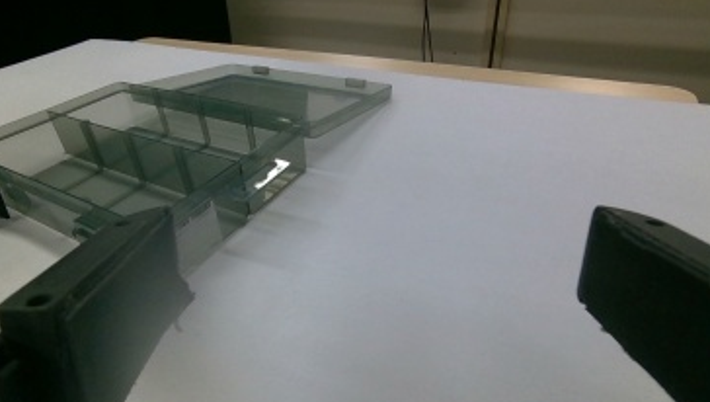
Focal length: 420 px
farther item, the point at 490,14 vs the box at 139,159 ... The point at 490,14.
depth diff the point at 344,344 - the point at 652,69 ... -116.8 cm.
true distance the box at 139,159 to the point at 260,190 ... 9.7 cm.
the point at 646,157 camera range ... 28.8 cm.
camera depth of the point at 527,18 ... 139.4 cm.
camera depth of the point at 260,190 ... 24.9 cm.
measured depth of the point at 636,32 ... 130.9 cm.
